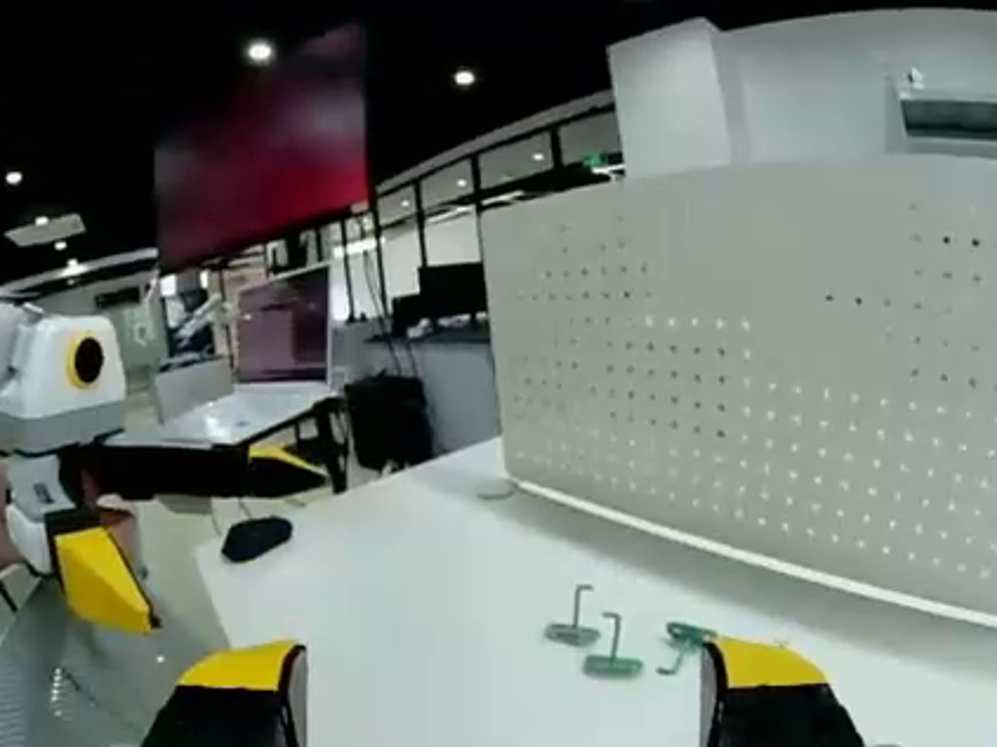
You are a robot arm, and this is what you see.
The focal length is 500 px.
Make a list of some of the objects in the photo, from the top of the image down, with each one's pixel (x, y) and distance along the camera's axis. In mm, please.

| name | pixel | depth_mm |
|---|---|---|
| large display screen | [288, 154] | 705 |
| computer monitor | [449, 291] | 3023 |
| computer monitor | [281, 326] | 922 |
| black computer mouse | [246, 540] | 537 |
| green hook | [573, 632] | 374 |
| green hook | [687, 637] | 342 |
| green hook | [611, 665] | 332 |

